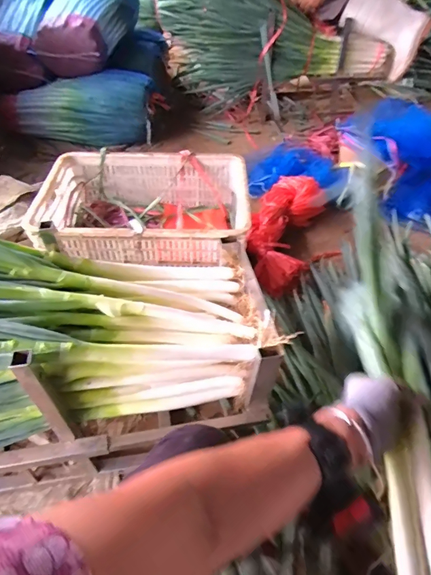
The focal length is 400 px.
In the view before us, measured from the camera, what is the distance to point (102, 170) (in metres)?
1.110

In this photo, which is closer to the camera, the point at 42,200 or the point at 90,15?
the point at 42,200

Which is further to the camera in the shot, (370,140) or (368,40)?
(368,40)

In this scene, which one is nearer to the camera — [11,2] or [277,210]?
[277,210]

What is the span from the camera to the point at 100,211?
3.825ft

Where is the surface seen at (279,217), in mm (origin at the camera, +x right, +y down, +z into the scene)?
(205, -226, 1260)

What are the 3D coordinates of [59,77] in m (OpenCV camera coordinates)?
(-0.644, -0.867, 1.589)

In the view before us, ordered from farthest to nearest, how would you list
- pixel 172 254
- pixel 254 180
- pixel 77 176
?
pixel 254 180 → pixel 77 176 → pixel 172 254

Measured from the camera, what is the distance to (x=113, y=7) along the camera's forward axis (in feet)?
4.935

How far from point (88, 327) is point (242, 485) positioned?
1.391 feet

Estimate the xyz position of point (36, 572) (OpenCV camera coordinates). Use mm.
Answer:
(-84, 133, 190)

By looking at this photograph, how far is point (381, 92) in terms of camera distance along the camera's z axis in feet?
6.722

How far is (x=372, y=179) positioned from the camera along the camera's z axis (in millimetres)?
1352

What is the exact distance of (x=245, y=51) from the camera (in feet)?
5.405

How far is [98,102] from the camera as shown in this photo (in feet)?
4.881

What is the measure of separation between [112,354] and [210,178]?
26.63 inches

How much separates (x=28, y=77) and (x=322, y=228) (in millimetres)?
1428

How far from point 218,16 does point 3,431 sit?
1645 millimetres

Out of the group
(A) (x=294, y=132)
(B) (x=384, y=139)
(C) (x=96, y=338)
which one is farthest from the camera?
(A) (x=294, y=132)

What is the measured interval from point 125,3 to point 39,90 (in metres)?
0.503

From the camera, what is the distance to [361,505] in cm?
35.2

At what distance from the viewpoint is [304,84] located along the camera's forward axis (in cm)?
199.2

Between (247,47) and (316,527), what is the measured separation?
5.795ft
